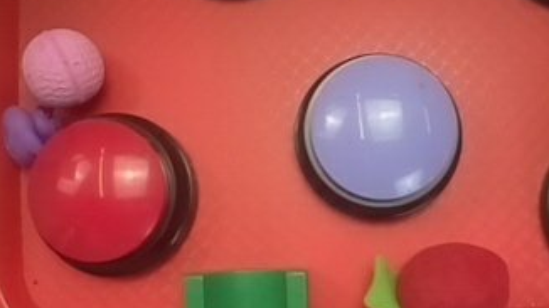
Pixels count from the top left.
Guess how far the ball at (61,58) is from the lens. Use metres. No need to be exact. Approximately 0.27 metres.
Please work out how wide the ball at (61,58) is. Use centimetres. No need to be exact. roughly 4 centimetres
